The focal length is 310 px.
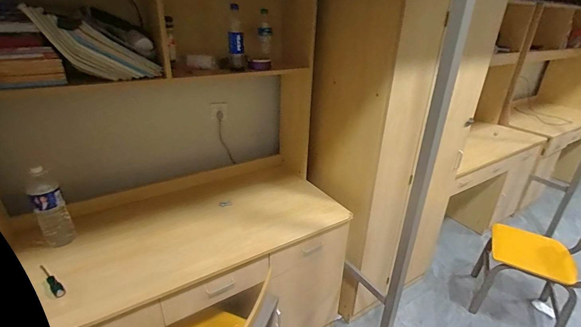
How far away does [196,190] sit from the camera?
141.2cm

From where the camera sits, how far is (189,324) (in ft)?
3.708

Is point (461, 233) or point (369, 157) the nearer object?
point (369, 157)

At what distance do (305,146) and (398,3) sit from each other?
2.402 ft

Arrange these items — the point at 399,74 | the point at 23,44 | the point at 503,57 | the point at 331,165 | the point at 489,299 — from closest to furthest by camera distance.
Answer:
the point at 23,44 < the point at 399,74 < the point at 331,165 < the point at 489,299 < the point at 503,57

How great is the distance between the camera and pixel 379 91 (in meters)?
1.166

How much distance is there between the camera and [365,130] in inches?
51.70

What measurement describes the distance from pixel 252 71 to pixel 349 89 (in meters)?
0.399

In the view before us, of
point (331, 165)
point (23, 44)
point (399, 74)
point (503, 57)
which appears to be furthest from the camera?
point (503, 57)

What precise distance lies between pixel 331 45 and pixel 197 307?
1.121 meters

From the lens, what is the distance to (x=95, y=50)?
0.922m

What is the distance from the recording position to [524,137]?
2.079m

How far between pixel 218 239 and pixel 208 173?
1.425 feet

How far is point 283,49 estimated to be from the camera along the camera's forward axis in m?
1.435

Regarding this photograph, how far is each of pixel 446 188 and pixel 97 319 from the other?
1.579m

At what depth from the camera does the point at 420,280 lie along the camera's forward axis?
1869mm

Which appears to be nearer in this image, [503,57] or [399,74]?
[399,74]

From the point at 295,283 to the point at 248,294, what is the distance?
204 millimetres

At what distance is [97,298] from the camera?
0.900 m

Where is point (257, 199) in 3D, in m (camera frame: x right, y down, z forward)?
(-0.147, 0.159, 1.388)

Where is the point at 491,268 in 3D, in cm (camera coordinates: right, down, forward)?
(105.9, 55.4, 163.6)

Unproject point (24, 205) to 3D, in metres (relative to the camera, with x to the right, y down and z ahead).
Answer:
(-0.991, 0.158, 1.158)

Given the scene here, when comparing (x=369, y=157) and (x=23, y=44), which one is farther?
(x=369, y=157)
